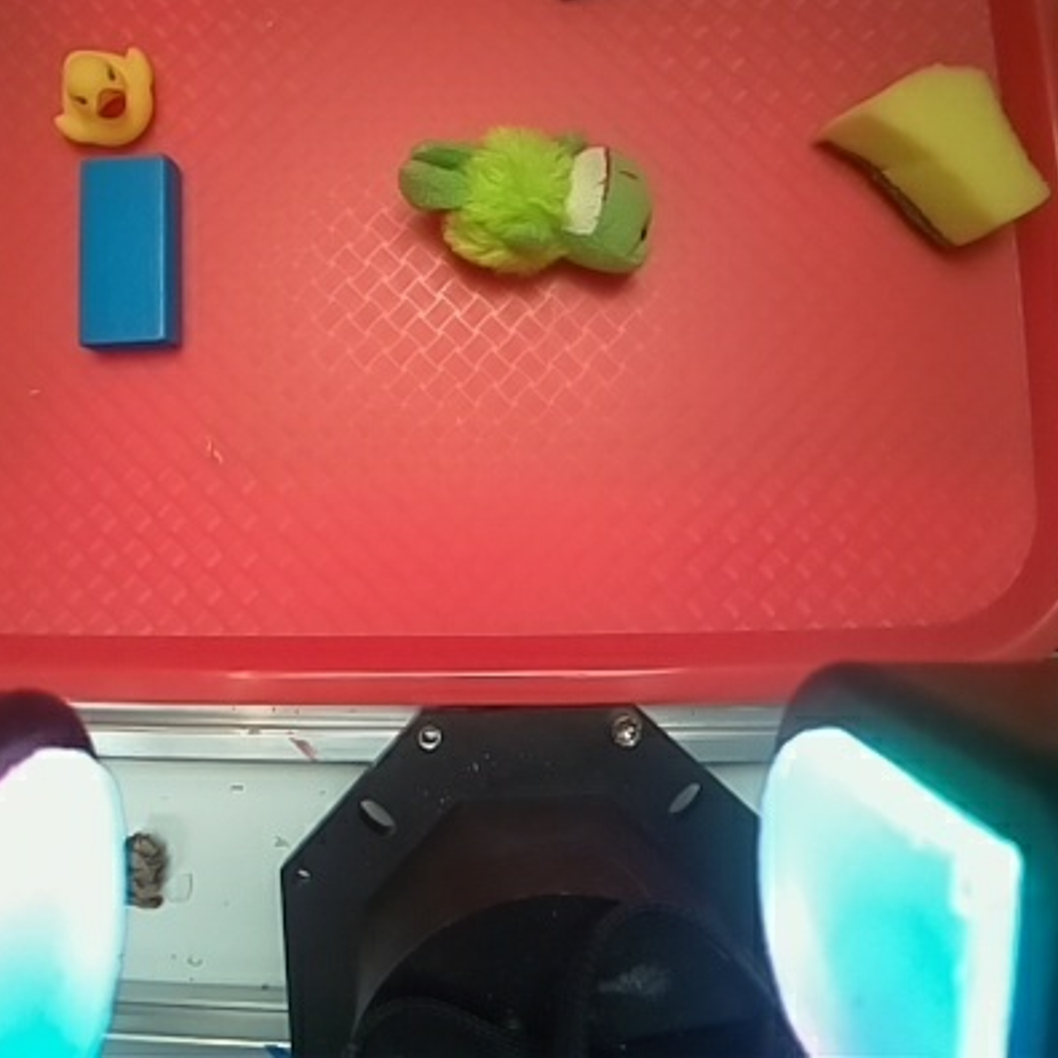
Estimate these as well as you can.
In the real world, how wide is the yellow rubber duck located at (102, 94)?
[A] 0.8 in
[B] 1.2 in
[B] 1.2 in
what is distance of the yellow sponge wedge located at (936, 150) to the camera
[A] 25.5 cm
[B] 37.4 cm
[A] 25.5 cm
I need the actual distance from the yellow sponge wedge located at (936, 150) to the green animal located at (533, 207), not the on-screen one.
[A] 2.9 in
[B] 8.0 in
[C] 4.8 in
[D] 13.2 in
[C] 4.8 in
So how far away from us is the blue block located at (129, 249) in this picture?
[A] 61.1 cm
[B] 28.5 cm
[B] 28.5 cm
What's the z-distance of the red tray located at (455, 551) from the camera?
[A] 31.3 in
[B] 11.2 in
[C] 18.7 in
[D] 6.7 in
[B] 11.2 in
